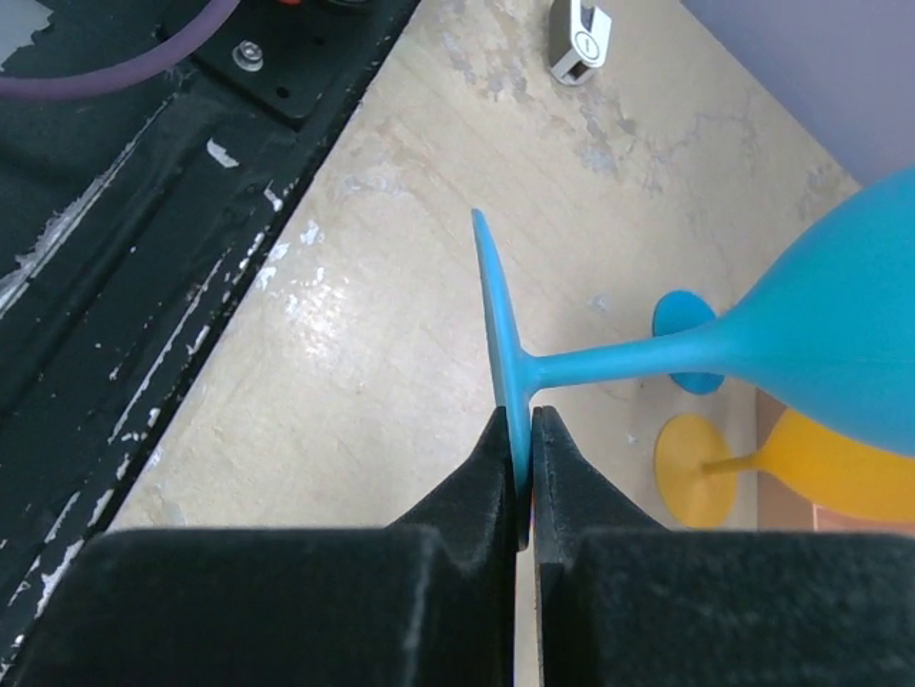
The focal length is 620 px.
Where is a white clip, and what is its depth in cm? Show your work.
Location: (576, 46)
Edges: (549, 42), (608, 42)
Span in the image = 608 - 549 = 59 px
Actual span ≈ 4.1 cm
Depth = focal length × actual span / span in the image = 620 × 4.1 / 59 = 43.1 cm
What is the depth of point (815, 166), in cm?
61.7
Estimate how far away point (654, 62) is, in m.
0.501
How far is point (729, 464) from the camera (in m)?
0.390
